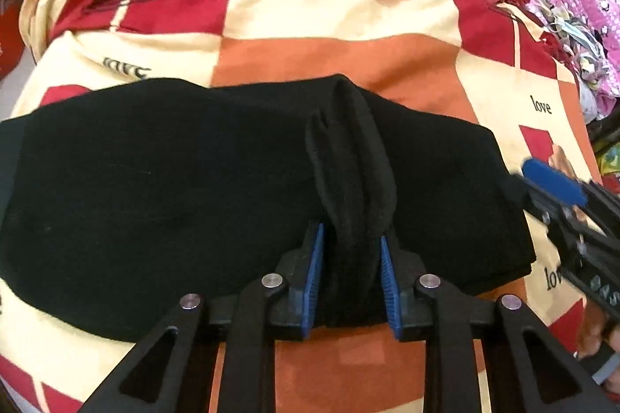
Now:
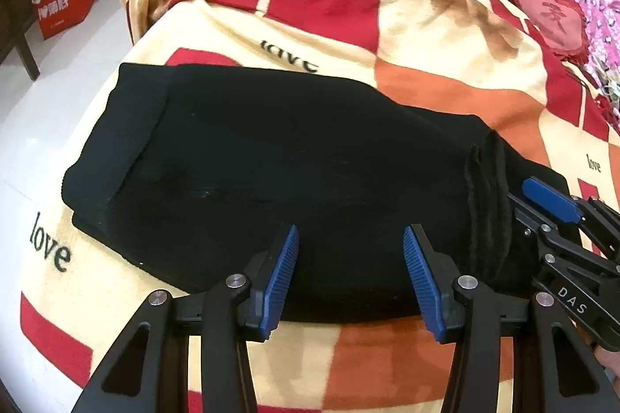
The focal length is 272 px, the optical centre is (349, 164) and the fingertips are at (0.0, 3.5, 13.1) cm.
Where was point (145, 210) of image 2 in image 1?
[17, 253]
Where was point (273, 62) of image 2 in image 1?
[116, 78]
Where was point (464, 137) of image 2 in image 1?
[305, 105]
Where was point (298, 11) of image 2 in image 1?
[151, 13]
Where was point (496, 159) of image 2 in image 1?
[352, 121]
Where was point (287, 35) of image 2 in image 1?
[132, 43]
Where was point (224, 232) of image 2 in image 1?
[62, 264]
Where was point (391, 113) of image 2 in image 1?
[199, 102]
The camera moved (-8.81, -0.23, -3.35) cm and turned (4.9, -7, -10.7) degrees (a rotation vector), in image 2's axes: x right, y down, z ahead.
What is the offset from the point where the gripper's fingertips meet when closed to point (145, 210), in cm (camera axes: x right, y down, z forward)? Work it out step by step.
Match in image 1: (17, 253)
Lens distortion: too large to triangulate
Depth: about 10.5 cm
Right of the camera: about -10.1 cm
Down from the camera: about 2.3 cm
Offset = (right, down, depth) - fingertips = (-10.1, 2.3, 10.5) - (0.0, 3.5, 13.1) = (-10.1, -1.2, -2.6) cm
Between the fingers? no
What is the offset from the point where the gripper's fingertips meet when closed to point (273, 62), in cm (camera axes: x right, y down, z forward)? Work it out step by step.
Match in image 1: (116, 78)
Lens distortion: too large to triangulate
Depth: about 20.7 cm
Right of the camera: about -6.3 cm
Down from the camera: about -8.4 cm
Offset = (right, down, depth) - fingertips = (-6.3, -8.4, 20.7) - (0.0, 3.5, 13.1) = (-6.3, -11.9, 7.6) cm
Between the fingers? no
